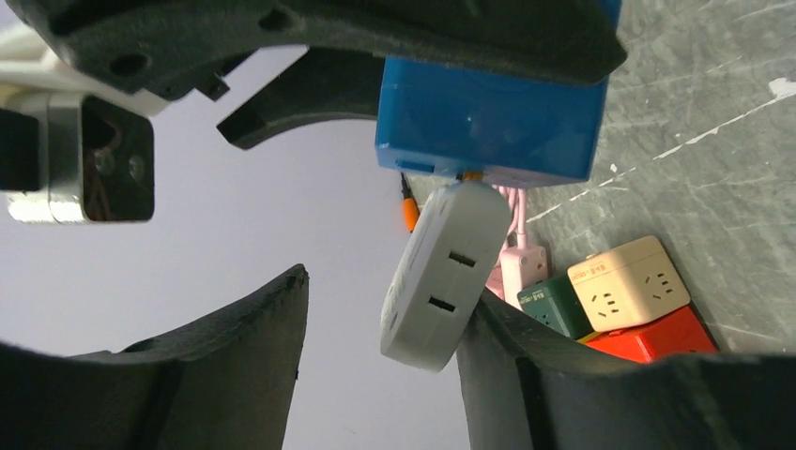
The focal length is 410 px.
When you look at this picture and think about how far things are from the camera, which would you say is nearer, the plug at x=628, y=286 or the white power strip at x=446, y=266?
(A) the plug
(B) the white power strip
(B) the white power strip
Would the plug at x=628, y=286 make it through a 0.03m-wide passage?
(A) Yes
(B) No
(B) No
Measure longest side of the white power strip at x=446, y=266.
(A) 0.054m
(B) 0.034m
(A) 0.054m
